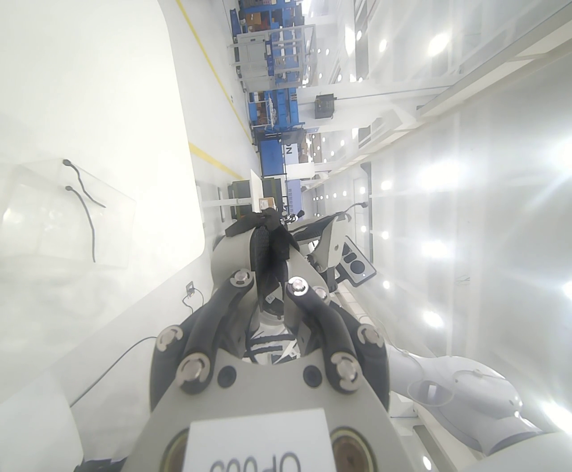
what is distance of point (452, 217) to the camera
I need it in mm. 3867 millimetres
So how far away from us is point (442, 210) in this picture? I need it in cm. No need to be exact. 403 centimetres
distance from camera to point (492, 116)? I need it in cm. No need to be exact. 329 centimetres
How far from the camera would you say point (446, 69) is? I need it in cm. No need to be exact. 377 centimetres
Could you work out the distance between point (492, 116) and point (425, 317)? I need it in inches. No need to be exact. 154 inches
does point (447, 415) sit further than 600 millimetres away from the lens no
